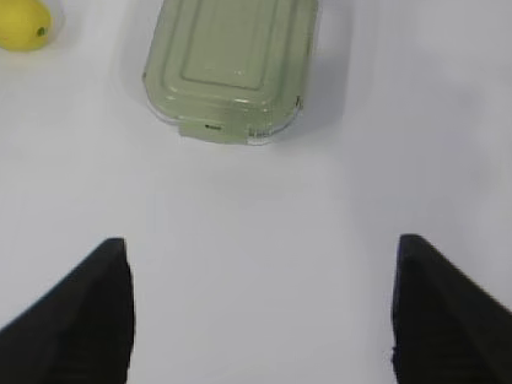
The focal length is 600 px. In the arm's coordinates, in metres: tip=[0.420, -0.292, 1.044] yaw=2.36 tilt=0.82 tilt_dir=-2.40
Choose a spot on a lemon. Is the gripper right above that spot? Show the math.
Lemon: at (0, 11)
Spot straight below the gripper: (232, 360)
Error right in the picture ≈ -0.162 m
Error up in the picture ≈ 0.232 m
Picture right, in the arm's axes = (cos(yaw), sin(yaw)) = (cos(2.36), sin(2.36)) = (-0.710, 0.704)
Picture up, in the arm's axes = (-sin(yaw), cos(yaw)) = (-0.704, -0.710)
Move = error right · picture right + error up · picture up = -0.162 · (-0.710, 0.704) + 0.232 · (-0.704, -0.710) = (-0.048, -0.279) m
New position = tip + move = (0.420, -0.292) + (-0.048, -0.279) = (0.372, -0.571) m
Distance to move = √((-0.048)² + (-0.279)²) = 0.283 m
Lined up (within 0.02 m)? 0.283 ≥ 0.02, so no
